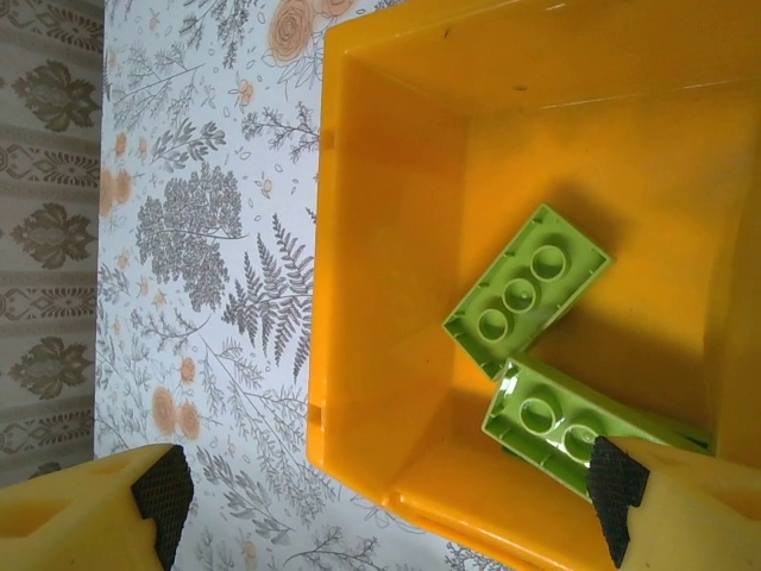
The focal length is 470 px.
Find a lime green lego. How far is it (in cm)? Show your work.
Location: (551, 262)
Edges: (472, 357), (578, 230)
Apparent size = sqrt((578 - 472)**2 + (357 - 230)**2) = 165 px
Physical size ~ 6.2 cm
Distance = focal length * physical size / apparent size = 470 * 6.2 / 165 = 17.7 cm
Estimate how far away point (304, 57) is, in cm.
26.5
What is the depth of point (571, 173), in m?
0.173
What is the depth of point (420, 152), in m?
0.173
